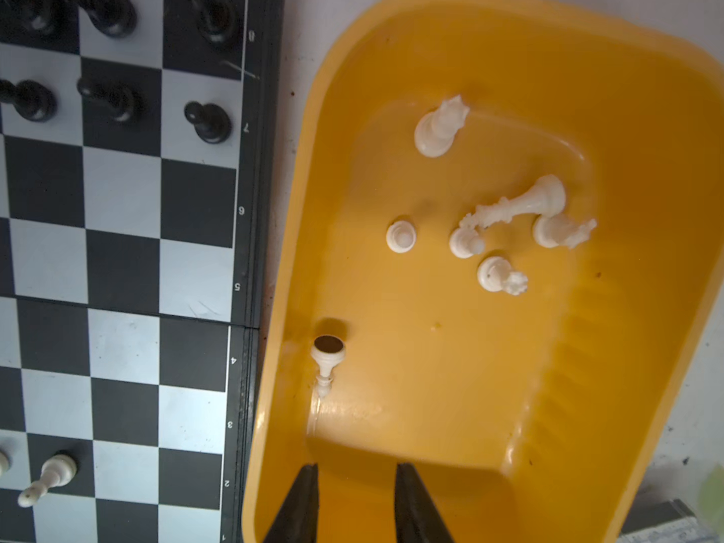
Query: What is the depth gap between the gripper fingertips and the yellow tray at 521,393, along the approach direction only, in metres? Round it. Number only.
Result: 0.09
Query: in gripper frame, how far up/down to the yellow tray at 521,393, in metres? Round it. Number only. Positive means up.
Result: -0.05
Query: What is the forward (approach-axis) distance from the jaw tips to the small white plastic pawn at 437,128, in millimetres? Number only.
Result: 100
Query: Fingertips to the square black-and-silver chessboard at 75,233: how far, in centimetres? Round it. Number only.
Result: 17
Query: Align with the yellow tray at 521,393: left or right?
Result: right
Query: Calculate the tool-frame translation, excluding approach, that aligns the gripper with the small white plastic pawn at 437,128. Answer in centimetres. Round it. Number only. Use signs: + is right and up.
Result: (4, 8)
